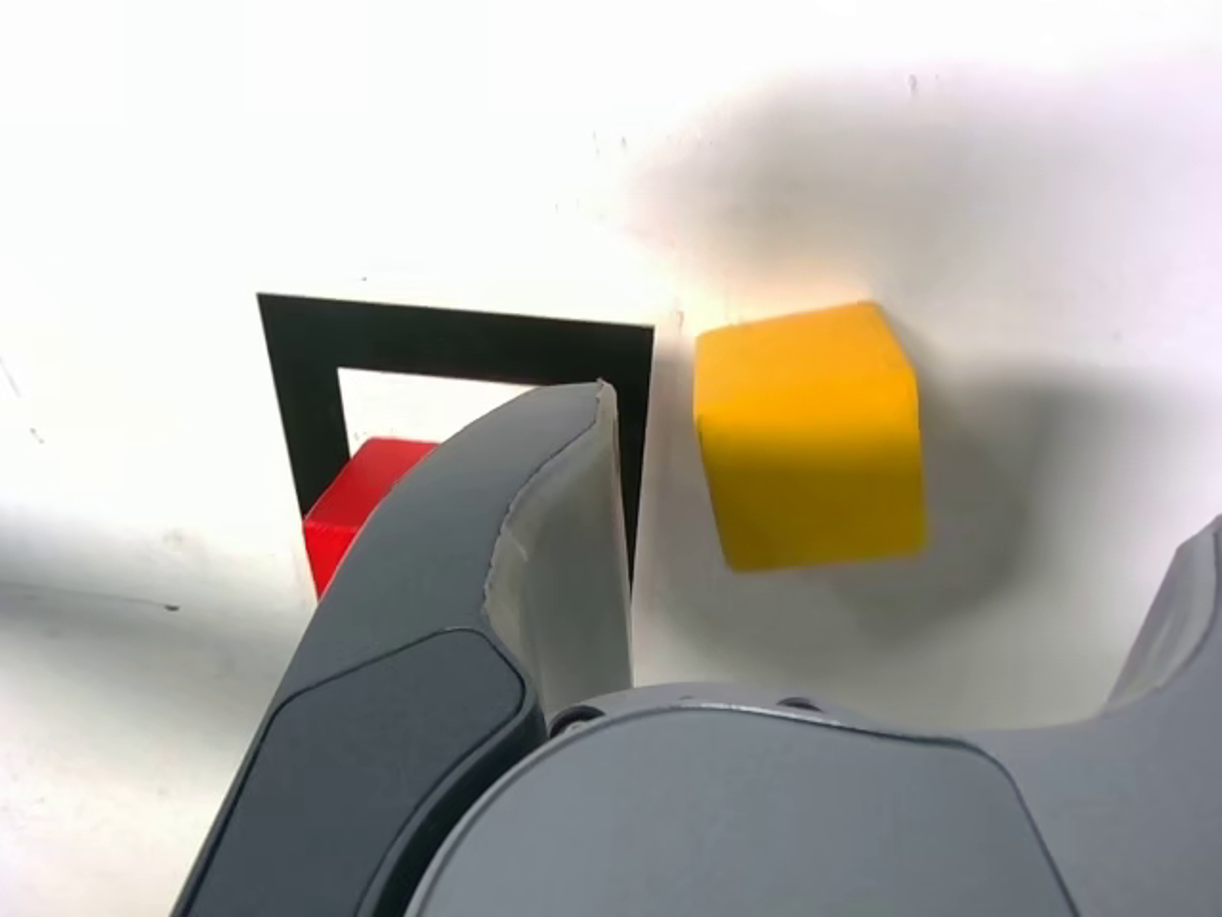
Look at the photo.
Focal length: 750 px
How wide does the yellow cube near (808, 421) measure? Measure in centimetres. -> about 3.9 centimetres
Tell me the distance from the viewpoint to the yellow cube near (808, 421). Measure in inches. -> about 5.4 inches
